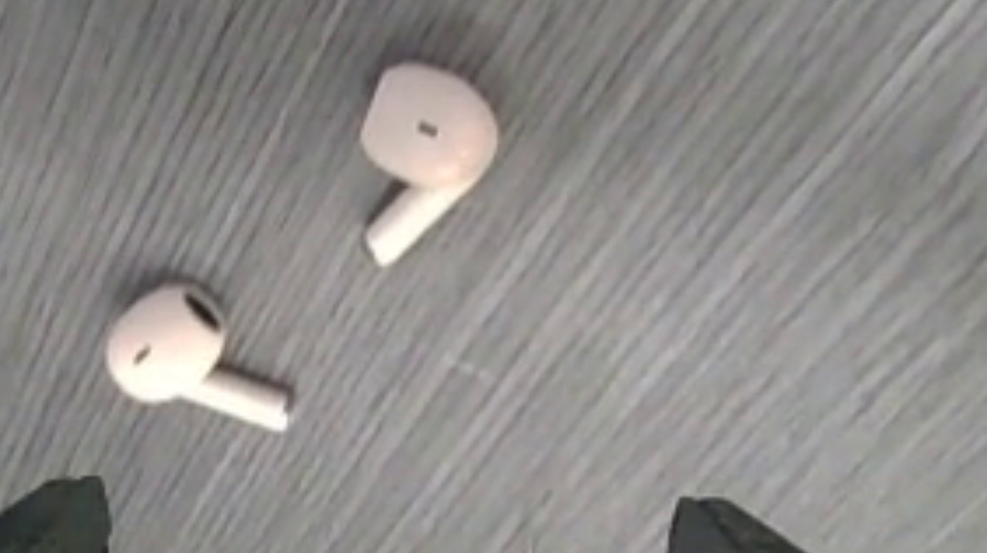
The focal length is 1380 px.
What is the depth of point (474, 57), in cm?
18.3
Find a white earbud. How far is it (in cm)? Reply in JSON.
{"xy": [428, 127], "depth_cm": 18.0}
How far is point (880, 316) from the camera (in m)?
0.200
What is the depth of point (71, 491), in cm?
14.4
